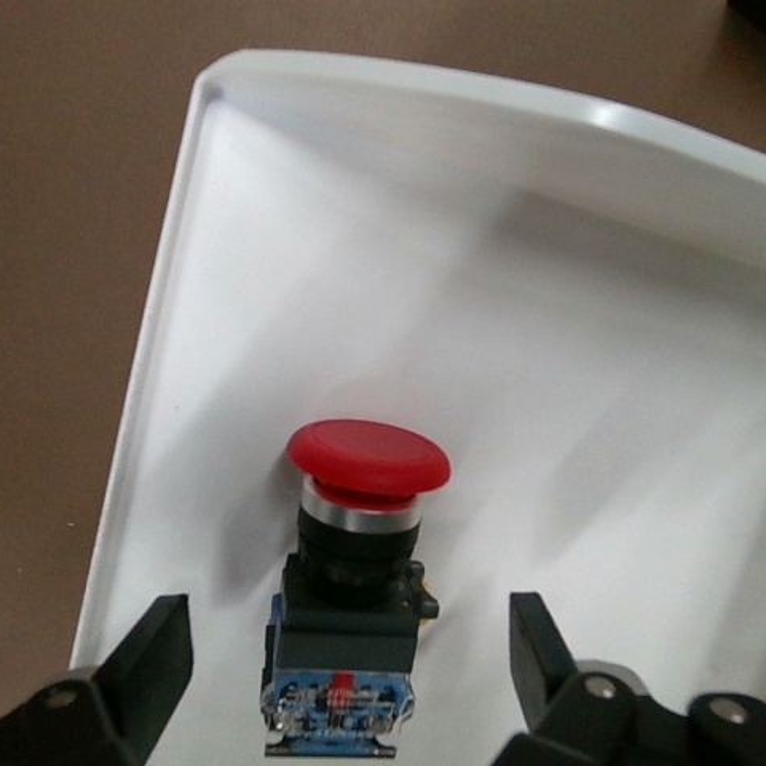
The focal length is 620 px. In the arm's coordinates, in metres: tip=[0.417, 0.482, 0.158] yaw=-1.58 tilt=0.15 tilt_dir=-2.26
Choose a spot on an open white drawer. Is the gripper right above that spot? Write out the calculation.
Open white drawer: pixel (195, 319)
Where the gripper would land: (349, 610)
Offset right in the image ≈ -0.035 m
Offset up in the image ≈ 0.078 m
Image right, in the arm's axes = (cos(yaw), sin(yaw)) = (cos(-1.58), sin(-1.58)) = (-0.009, -1.000)
Image up, in the arm's axes = (-sin(yaw), cos(yaw)) = (1.000, -0.009)
Move = offset right × image right + offset up × image up = -0.035 × (-0.009, -1.000) + 0.078 × (1.000, -0.009) = (0.078, 0.034) m
Goal = tip + move = (0.417, 0.482) + (0.078, 0.034) = (0.495, 0.516) m
Distance to move = √(0.078² + 0.034²) = 0.085 m
Lined up (within 0.02 m)? 0.085 ≥ 0.02, so no
